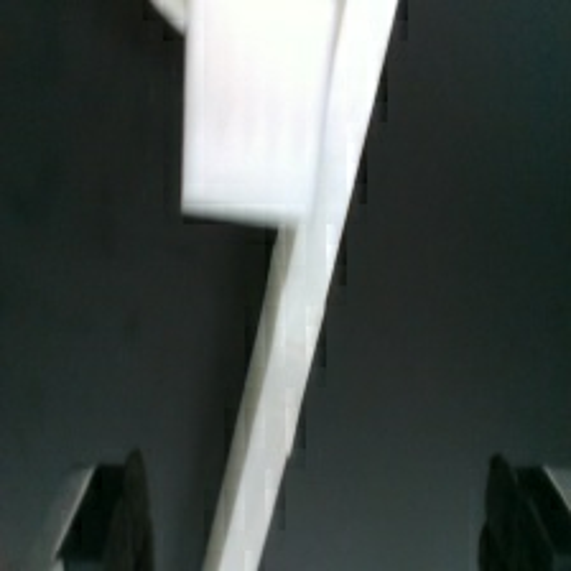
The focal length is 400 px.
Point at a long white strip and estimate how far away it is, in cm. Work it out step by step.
Location: (307, 253)
Edge pixels: (270, 278), (327, 291)
Apparent size = √((327 - 270)² + (291 - 278)²) = 58 px
Real size ≈ 2.9 cm
Depth = focal length · real size / apparent size = 400 · 2.9 / 58 = 20.0 cm
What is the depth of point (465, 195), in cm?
22.2
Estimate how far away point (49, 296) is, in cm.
19.3
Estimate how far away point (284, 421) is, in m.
0.205
